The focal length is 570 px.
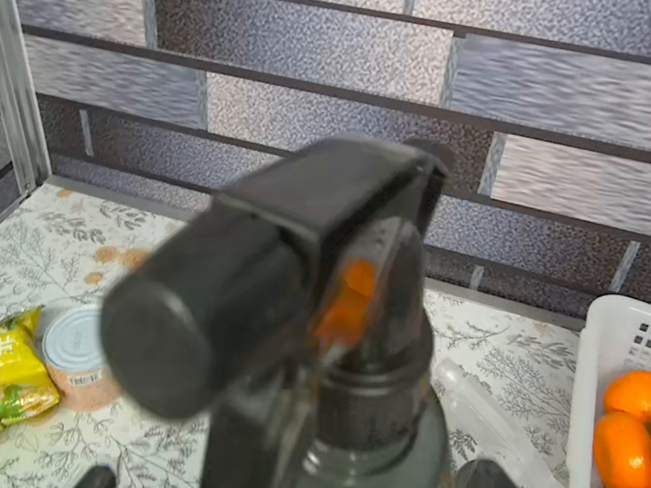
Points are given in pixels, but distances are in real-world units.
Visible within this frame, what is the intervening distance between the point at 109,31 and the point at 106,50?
0.087 ft

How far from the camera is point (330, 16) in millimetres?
599

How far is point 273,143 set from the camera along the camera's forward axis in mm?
712

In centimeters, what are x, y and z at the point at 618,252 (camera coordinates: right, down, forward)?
(33.1, 0.4, 68.7)

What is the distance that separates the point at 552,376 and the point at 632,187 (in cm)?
20.7

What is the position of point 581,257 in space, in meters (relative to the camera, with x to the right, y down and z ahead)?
(0.297, 0.010, 0.702)

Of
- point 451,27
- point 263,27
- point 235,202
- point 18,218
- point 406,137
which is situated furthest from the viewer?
point 18,218

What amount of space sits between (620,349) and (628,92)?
0.24 metres

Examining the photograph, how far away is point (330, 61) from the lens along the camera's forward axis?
2.065ft

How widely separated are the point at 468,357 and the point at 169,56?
477mm

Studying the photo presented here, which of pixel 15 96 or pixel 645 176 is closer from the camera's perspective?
pixel 645 176

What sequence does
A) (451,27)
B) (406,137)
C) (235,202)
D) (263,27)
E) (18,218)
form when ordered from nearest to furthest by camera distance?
(235,202) < (451,27) < (263,27) < (406,137) < (18,218)

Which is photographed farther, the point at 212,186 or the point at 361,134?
the point at 212,186

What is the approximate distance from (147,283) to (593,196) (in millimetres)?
684

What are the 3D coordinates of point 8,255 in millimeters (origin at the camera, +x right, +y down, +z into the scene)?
(-394, 11, 690)

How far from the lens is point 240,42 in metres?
0.64

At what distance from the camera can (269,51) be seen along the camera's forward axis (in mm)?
640

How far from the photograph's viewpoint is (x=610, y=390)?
594 millimetres

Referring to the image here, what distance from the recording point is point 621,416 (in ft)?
1.83

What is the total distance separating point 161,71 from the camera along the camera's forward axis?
0.69 metres

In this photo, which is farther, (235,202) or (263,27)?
(263,27)

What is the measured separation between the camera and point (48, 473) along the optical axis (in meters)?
0.51

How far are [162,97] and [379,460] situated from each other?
670 millimetres
